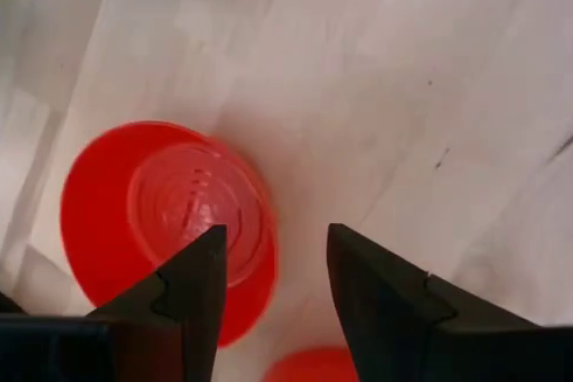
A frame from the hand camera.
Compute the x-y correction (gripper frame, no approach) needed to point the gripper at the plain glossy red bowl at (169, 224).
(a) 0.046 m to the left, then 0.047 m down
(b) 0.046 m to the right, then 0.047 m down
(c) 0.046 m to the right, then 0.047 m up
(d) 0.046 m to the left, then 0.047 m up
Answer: a
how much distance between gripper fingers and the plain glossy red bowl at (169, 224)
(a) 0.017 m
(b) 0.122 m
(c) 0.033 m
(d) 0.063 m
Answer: b
